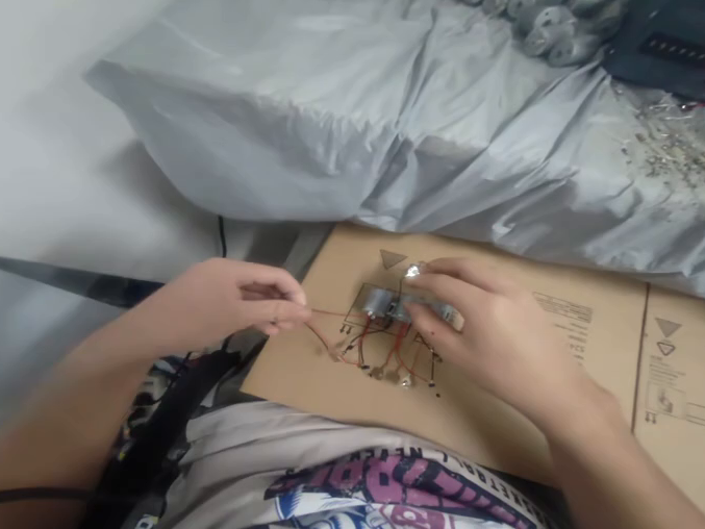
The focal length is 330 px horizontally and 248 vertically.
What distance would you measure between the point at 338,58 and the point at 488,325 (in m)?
0.282

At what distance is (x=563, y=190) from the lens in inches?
9.74

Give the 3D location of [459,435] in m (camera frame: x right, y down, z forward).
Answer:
(0.096, 0.202, 0.274)

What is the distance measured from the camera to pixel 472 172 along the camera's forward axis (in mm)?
249

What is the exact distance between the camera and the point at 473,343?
0.668 feet

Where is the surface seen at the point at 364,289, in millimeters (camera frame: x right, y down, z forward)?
(13, 36, 337)

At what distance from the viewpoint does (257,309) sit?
243 mm

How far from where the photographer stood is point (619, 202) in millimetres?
244

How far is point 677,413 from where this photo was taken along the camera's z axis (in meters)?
0.299

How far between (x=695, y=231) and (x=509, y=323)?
19.9 centimetres

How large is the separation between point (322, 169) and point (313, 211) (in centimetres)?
5.0

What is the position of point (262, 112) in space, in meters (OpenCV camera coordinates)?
(-0.064, -0.142, 0.250)

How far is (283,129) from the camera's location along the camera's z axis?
0.255 m

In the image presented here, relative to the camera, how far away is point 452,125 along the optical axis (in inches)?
9.54

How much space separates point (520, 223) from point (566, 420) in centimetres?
21.2

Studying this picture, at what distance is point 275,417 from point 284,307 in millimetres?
149

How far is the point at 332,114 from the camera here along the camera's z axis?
0.245 metres

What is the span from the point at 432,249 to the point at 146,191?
0.388 meters
